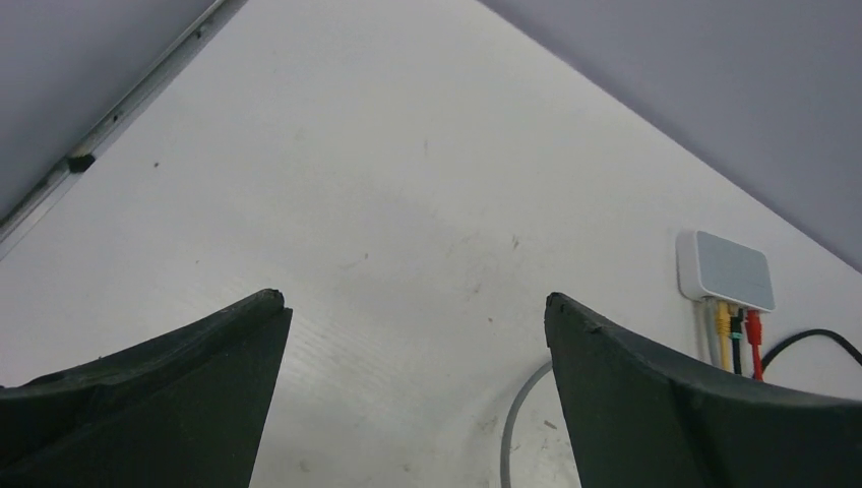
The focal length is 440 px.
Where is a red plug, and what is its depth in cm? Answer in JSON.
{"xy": [752, 317], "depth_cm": 43.9}
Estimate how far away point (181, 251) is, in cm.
30.7
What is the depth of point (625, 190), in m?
0.46
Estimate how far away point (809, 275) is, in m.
0.52
